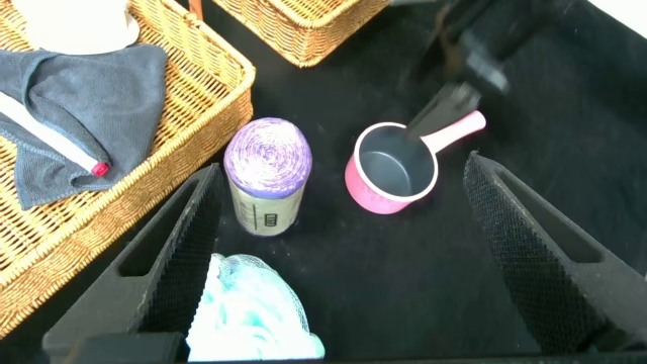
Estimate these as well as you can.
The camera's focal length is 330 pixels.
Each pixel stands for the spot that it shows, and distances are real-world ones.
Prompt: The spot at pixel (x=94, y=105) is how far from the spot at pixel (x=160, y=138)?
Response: In the real scene, the spot at pixel (x=160, y=138) and the spot at pixel (x=94, y=105) are separated by 6.3 centimetres, point to point.

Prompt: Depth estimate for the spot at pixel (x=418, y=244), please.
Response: Looking through the camera, the spot at pixel (x=418, y=244) is about 34.8 centimetres away.

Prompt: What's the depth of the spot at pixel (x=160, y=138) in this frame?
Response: In this image, the depth of the spot at pixel (x=160, y=138) is roughly 33.4 centimetres.

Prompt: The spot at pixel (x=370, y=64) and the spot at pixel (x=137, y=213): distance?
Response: A straight line from the spot at pixel (x=370, y=64) to the spot at pixel (x=137, y=213) would be 33.4 centimetres long.

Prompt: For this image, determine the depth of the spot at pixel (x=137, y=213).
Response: The spot at pixel (x=137, y=213) is at a depth of 30.1 centimetres.

